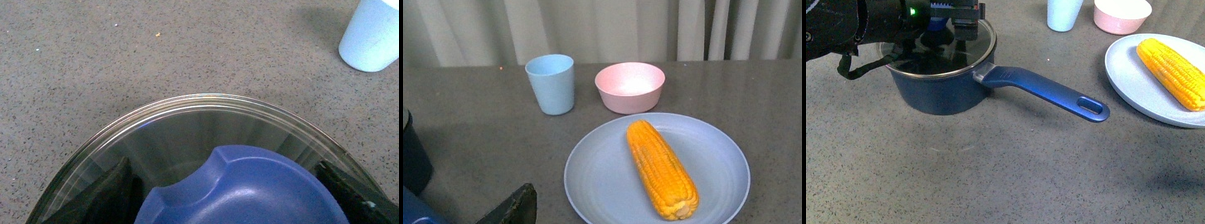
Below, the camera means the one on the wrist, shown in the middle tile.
the corn @ x=660, y=166 distance from fingertips - 27.7 centimeters
